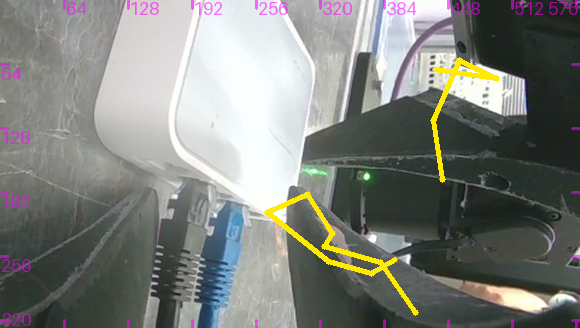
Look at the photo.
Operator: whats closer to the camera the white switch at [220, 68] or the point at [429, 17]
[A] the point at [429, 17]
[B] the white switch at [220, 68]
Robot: [B] the white switch at [220, 68]
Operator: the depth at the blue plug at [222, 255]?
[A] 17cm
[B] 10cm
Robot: [A] 17cm
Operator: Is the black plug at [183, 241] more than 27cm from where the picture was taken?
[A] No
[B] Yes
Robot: [A] No
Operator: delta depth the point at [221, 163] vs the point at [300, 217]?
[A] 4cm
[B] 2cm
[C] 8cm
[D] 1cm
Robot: [B] 2cm
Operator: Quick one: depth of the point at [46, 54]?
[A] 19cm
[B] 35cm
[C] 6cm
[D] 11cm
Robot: [D] 11cm
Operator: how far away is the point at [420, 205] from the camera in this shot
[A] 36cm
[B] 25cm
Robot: [A] 36cm
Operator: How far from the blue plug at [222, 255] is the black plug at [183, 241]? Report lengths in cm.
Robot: 2cm
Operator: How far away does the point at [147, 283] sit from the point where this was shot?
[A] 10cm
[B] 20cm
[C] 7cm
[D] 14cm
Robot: [D] 14cm
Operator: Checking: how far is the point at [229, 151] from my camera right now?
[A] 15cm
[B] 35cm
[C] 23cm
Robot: [A] 15cm
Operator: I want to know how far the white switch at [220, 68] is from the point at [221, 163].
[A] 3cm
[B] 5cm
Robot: [A] 3cm
